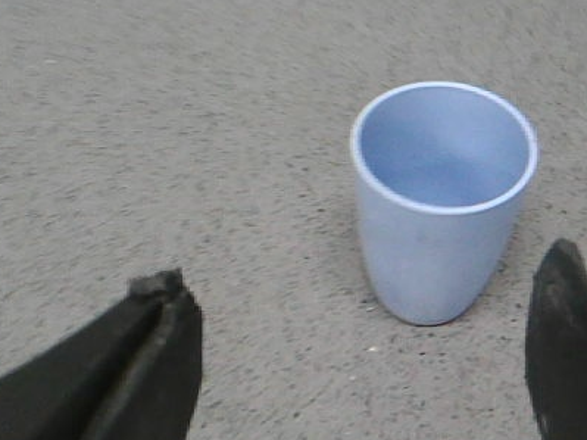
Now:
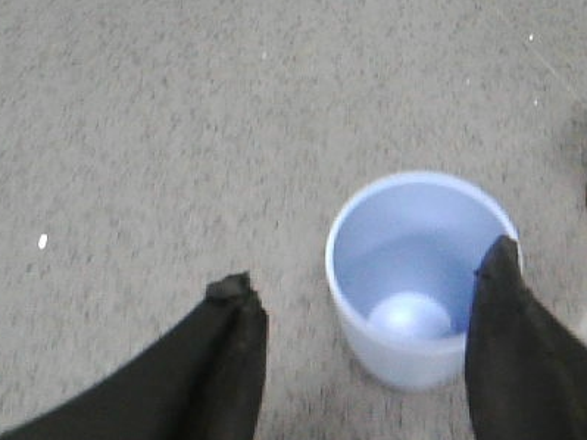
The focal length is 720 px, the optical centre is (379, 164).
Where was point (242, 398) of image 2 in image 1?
on the gripper
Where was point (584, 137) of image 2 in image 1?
out of view
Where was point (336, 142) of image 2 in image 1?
out of view
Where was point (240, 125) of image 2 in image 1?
out of view
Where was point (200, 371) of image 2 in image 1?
on the gripper
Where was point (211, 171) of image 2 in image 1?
[563, 98]
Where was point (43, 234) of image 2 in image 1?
hidden
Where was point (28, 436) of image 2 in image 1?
on the gripper
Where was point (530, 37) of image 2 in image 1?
out of view
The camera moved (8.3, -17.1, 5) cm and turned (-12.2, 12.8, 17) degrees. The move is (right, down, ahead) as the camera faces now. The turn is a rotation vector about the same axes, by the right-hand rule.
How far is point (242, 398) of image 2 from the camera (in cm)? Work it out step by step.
Same point in image 1: it moves with the camera, so can't triangulate
Estimated depth ≈ 10.5 cm
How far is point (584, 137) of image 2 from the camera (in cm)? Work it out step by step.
Same point in image 1: out of view, so can't triangulate
Estimated depth ≈ 44.5 cm
